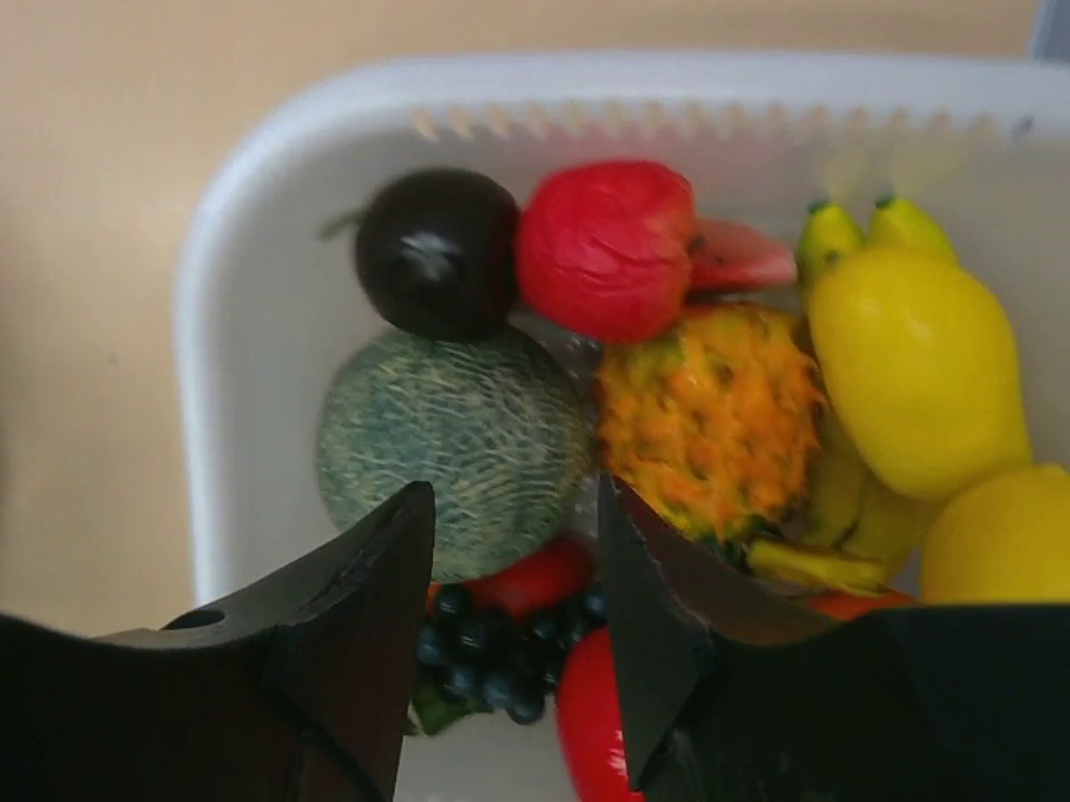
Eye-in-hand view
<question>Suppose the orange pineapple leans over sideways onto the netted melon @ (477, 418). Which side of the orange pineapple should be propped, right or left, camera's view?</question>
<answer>left</answer>
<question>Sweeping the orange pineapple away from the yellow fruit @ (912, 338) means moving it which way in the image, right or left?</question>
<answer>left</answer>
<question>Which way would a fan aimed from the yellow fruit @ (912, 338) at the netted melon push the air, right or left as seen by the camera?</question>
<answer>left</answer>
